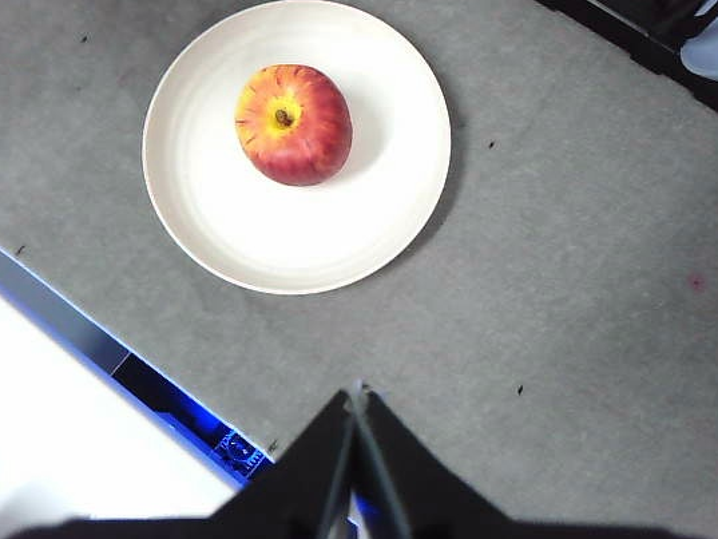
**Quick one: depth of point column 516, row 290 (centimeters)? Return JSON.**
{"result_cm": 39.3}

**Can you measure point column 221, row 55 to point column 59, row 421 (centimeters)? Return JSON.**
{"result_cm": 26.4}

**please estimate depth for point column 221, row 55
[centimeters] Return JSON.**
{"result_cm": 41.6}

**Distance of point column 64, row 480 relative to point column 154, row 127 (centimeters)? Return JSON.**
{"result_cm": 23.4}

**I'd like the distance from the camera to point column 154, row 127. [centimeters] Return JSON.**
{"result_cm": 40.4}

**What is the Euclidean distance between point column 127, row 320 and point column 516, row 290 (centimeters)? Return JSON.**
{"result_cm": 25.7}

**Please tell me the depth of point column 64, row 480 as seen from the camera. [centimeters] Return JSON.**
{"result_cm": 38.1}

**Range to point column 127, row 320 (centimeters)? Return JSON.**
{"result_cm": 40.0}

